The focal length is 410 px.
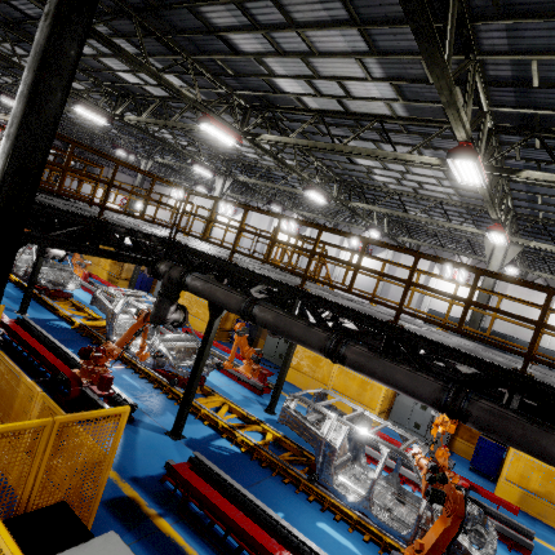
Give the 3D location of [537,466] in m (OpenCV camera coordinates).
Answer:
(7.46, 5.39, 11.97)

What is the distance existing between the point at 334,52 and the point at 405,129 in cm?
370

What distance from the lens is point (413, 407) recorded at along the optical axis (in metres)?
15.2

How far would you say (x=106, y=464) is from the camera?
5.36 meters

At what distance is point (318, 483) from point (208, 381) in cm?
569

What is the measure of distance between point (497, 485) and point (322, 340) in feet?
30.4

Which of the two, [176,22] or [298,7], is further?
[176,22]

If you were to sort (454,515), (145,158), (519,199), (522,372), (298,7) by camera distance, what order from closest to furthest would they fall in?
1. (454,515)
2. (522,372)
3. (298,7)
4. (519,199)
5. (145,158)

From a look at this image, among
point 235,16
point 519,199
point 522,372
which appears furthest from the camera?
point 519,199

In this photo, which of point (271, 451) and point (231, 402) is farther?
point (231, 402)

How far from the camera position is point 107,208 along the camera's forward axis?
8.84m

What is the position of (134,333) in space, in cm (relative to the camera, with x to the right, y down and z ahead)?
(-353, 137, 1032)

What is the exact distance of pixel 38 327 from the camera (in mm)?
12325

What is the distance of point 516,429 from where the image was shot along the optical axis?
5.54 m

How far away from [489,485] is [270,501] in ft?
27.5

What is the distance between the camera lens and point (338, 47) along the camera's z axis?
8.40 metres

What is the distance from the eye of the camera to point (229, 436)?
1046 centimetres

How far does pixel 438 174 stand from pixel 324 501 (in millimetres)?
11115

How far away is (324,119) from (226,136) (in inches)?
122

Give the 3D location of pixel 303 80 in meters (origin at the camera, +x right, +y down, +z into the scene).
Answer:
(0.68, -5.04, 10.37)

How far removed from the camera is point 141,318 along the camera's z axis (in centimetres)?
1040

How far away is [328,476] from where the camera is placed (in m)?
8.60

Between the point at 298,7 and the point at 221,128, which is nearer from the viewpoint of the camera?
the point at 298,7
